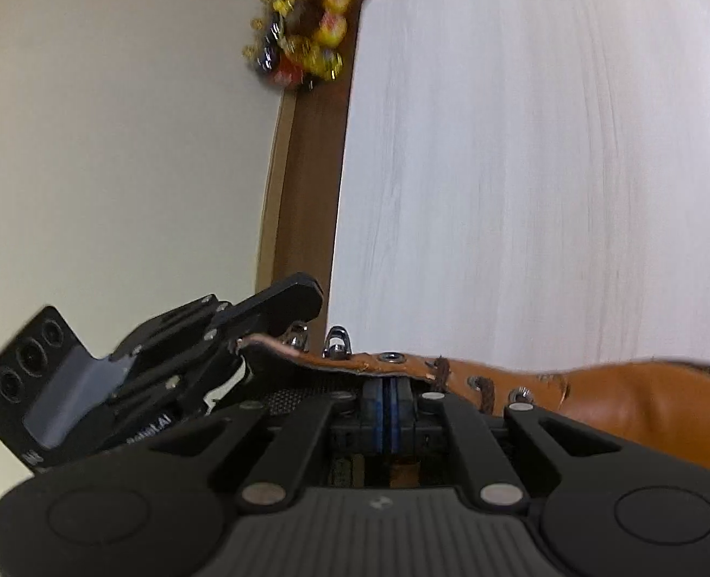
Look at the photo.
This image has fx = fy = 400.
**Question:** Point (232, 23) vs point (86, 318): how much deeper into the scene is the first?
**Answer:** ~271 millimeters.

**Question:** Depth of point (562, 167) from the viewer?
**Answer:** ~311 millimeters.

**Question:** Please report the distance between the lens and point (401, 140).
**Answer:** ~462 millimeters.

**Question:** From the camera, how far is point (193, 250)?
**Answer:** ~1489 millimeters.

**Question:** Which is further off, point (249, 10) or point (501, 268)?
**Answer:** Point (249, 10).

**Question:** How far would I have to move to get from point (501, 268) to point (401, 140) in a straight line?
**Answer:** ~205 millimeters.

